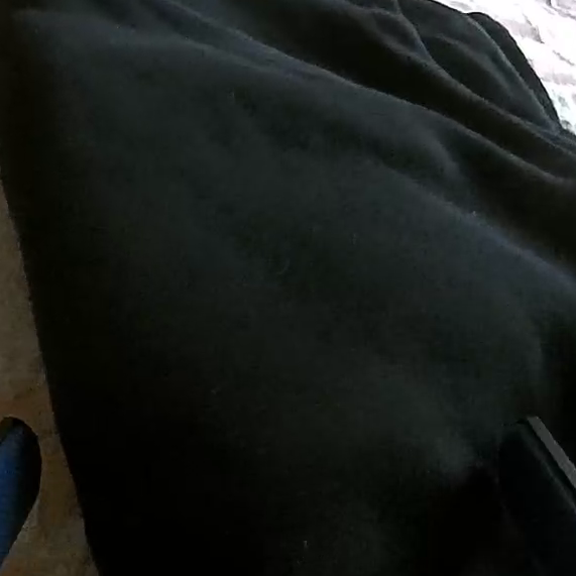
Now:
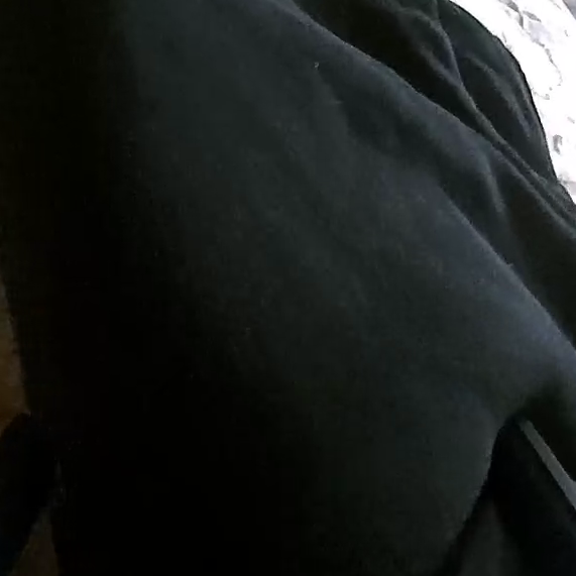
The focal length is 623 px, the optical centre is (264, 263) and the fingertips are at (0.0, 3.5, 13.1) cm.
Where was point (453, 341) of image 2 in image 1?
[408, 324]
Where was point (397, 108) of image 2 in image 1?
[319, 110]
